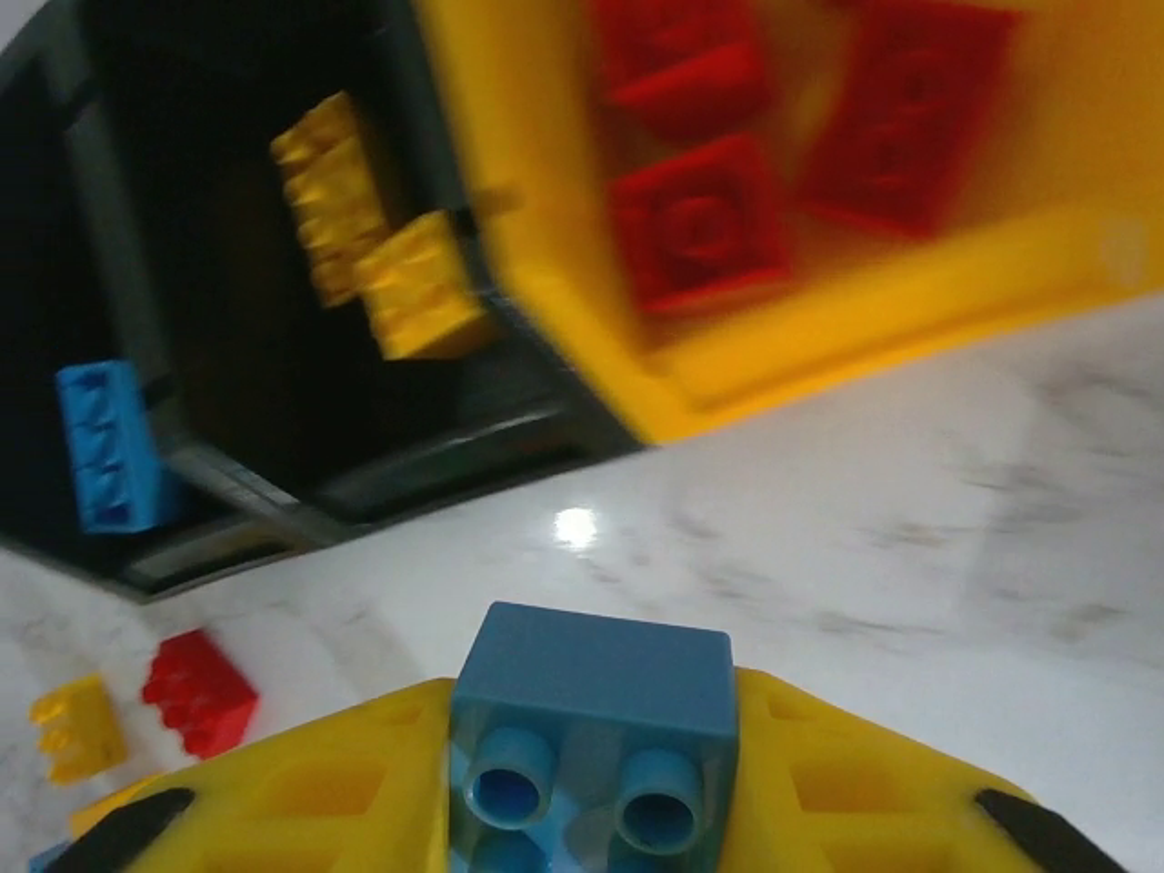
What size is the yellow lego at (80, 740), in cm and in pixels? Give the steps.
True size ≈ 4.7 cm
Opposite edges: (62, 686), (92, 776)
Size in the image = sqrt((92 - 62)^2 + (776 - 686)^2) = 95 px
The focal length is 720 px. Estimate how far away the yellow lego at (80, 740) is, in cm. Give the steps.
Distance from the camera = focal length * true size / size in the image = 720 * 4.7 / 95 = 35.6 cm
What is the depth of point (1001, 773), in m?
0.18
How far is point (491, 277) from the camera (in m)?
0.15
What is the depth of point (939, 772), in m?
0.07
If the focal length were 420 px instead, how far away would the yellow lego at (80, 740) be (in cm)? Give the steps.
Distance from the camera = focal length * true size / size in the image = 420 * 4.7 / 95 = 20.8 cm
